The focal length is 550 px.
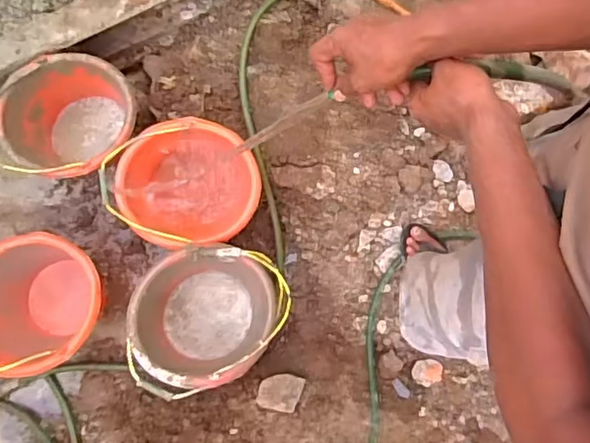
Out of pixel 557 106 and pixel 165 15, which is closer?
pixel 557 106

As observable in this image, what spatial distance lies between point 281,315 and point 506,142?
0.900 meters

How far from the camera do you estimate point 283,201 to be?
1.457 m

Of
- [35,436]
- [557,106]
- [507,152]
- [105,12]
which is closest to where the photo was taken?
[507,152]

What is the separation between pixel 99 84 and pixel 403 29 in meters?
1.161

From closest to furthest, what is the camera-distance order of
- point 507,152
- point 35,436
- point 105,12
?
point 507,152
point 105,12
point 35,436

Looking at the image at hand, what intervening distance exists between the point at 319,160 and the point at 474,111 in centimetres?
97.0

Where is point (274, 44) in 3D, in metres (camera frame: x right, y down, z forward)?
(-0.054, -0.466, 1.434)

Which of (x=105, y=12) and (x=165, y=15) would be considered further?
(x=165, y=15)

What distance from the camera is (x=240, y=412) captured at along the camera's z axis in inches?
53.87

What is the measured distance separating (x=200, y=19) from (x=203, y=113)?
0.260 m

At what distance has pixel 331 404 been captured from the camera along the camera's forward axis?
138.6cm

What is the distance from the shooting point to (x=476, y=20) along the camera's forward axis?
0.442 m

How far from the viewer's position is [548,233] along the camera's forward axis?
15.13 inches

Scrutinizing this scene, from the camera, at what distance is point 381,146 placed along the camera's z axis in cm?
142.9

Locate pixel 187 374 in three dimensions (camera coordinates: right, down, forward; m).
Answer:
(-0.216, 0.311, 1.207)

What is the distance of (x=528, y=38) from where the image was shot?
0.424 meters

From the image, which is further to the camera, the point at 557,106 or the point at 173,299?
the point at 173,299

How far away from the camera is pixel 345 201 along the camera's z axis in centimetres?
142.7

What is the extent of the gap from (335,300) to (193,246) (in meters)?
0.410

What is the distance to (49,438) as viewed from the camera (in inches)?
57.01

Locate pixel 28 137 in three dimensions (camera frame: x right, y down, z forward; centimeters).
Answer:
(-65.3, -21.1, 144.0)

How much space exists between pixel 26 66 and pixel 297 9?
671 mm
